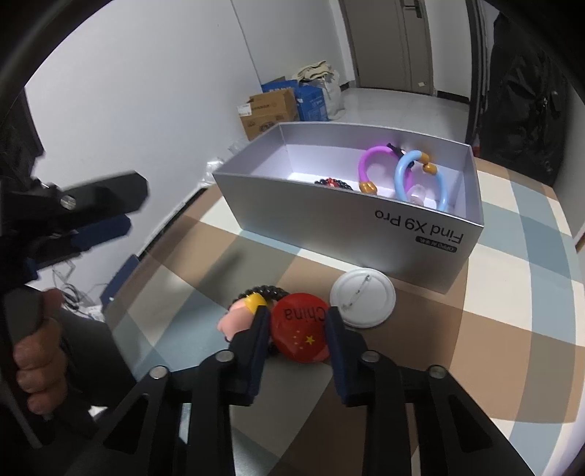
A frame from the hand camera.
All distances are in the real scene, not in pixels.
### Report the point-to-point distance between the spot at pixel (164, 272) and the spot at pixel (236, 198).
10.6 centimetres

### Where along the depth axis is the spot at pixel (255, 428), counting from the camera?
9.9 centimetres

### Under 10 centimetres from the camera, the spot at pixel (236, 198)?
nope

### I need to know if the spot at pixel (478, 336) is closer than 20 centimetres to the camera.
yep

